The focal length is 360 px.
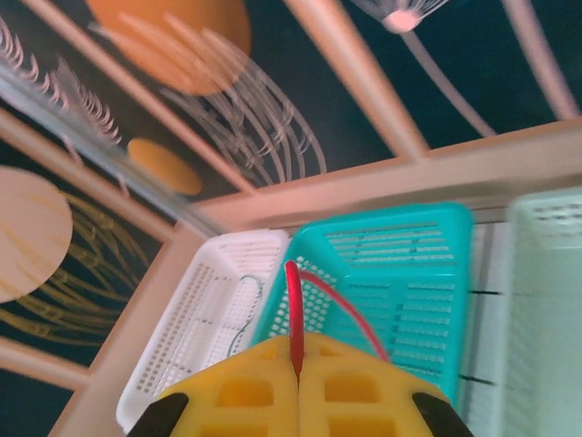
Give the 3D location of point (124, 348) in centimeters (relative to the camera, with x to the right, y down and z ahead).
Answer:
(-36.4, 27.5, 77.9)

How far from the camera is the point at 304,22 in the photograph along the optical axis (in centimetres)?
36.8

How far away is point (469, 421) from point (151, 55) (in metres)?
0.583

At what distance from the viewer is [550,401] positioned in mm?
321

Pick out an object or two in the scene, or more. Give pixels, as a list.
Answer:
- red cable (293, 309)

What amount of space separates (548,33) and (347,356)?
1.149ft

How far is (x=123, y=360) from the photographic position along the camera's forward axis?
775 mm

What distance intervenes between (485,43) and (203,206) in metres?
0.682

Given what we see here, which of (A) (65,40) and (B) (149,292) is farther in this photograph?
(B) (149,292)

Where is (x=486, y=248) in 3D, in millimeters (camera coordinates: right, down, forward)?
(245, 32, 446)

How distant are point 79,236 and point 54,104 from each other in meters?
0.266

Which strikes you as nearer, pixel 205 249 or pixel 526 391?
pixel 526 391

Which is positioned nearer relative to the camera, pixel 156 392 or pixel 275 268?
pixel 275 268

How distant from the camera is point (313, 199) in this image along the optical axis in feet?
2.143

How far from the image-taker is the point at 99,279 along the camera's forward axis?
76.4 centimetres

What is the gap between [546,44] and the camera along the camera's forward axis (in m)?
0.302

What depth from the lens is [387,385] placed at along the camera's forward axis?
2.59 inches

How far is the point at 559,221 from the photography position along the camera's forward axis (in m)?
0.359
